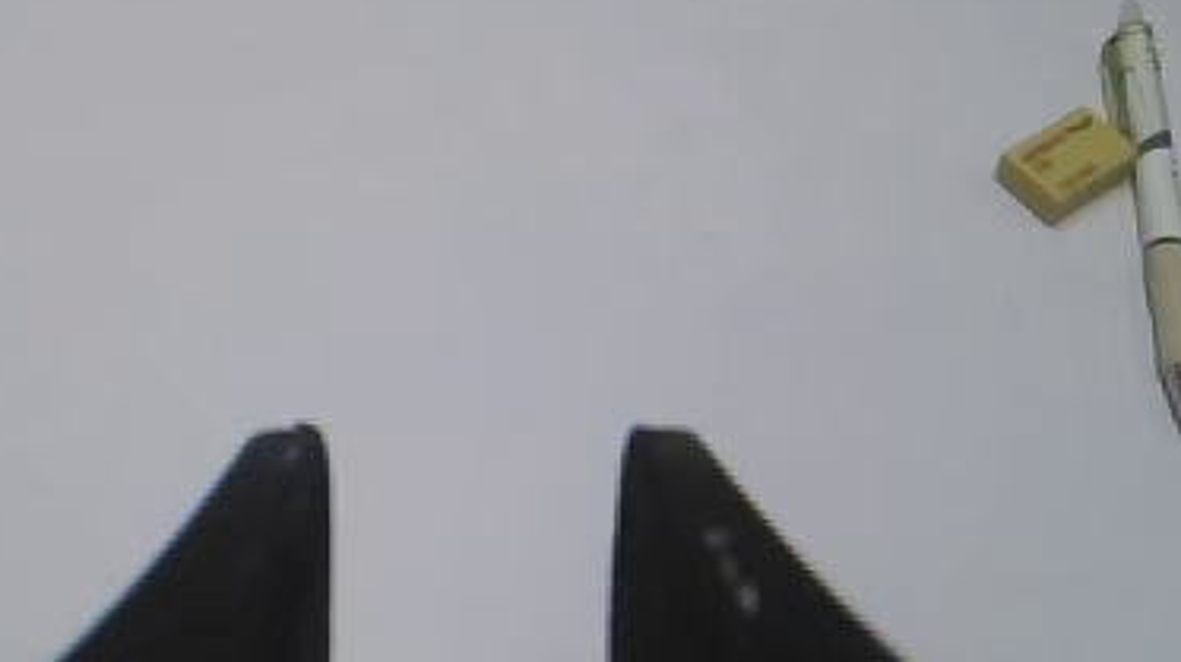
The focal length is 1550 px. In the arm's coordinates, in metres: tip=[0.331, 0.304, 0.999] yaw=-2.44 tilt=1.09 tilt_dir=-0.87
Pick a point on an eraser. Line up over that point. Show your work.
Eraser: pixel (1071, 163)
Spot straight below the gripper: below the picture
Gap right in the picture ≈ 0.172 m
Gap up in the picture ≈ 0.222 m
Picture right, in the arm's axes = (cos(yaw), sin(yaw)) = (cos(-2.44), sin(-2.44)) = (-0.764, -0.645)
Picture up, in the arm's axes = (-sin(yaw), cos(yaw)) = (0.645, -0.764)
Move = gap right * picture right + gap up * picture up = 0.172 * (-0.764, -0.645) + 0.222 * (0.645, -0.764) = (0.012, -0.281) m
New position = tip + move = (0.331, 0.304) + (0.012, -0.281) = (0.343, 0.023) m
Length of the move = sqrt(0.012^2 + (-0.281)^2) = 0.281 m
Lined up before the move (within 0.02 m)? 0.281 >= 0.02, so no
